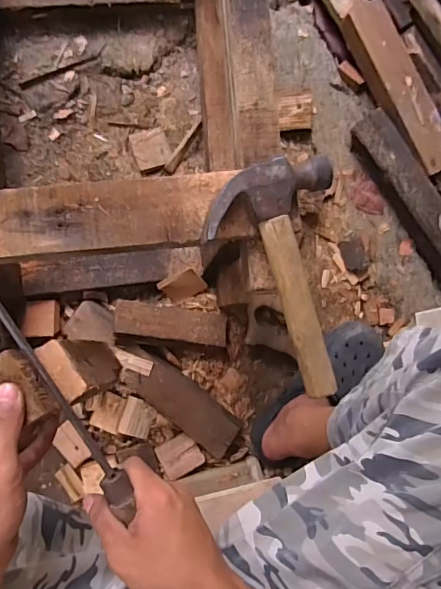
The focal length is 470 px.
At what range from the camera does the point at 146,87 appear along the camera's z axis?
0.833 meters

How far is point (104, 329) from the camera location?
730 millimetres

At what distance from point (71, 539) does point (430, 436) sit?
0.342 m

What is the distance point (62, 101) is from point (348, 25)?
1.576 feet

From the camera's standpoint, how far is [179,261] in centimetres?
75.0

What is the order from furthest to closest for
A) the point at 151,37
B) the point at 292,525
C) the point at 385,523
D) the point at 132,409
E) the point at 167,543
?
the point at 151,37 → the point at 132,409 → the point at 292,525 → the point at 385,523 → the point at 167,543

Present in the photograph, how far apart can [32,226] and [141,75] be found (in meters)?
0.507

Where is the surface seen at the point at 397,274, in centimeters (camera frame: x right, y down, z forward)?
(30.3, -3.1, 82.5)

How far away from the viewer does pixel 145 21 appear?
2.704 ft

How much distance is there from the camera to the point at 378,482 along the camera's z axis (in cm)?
39.9

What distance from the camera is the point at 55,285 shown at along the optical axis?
2.371ft

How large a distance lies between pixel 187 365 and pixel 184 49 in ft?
1.759

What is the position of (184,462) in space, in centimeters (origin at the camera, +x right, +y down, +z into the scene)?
(-5.9, 27.6, 74.2)

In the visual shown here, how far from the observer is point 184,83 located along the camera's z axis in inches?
33.15

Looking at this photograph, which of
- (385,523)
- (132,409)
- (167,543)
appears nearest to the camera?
(167,543)

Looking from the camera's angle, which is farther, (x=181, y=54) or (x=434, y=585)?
(x=181, y=54)

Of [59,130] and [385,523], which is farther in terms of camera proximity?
[59,130]

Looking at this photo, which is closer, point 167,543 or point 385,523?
point 167,543

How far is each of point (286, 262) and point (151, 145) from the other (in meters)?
0.476

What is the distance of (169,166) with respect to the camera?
0.808m

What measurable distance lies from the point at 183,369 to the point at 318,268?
28.7 cm

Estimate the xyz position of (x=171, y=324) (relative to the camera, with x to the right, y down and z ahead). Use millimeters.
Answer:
(-76, 49, 727)

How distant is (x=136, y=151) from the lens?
803 millimetres
